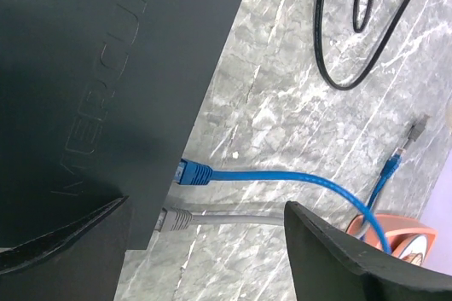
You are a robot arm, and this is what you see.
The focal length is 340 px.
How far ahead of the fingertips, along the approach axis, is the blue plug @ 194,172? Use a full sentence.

Counting only the direction the gripper points, the blue plug @ 194,172 is ahead of the jaw tips by 3.4cm.

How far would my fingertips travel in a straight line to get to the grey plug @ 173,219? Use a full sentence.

The distance from the fingertips to the grey plug @ 173,219 is 4.6cm.

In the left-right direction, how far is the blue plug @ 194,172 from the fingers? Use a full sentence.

With respect to the gripper tips, the lateral displacement of the blue plug @ 194,172 is 0.8cm left.

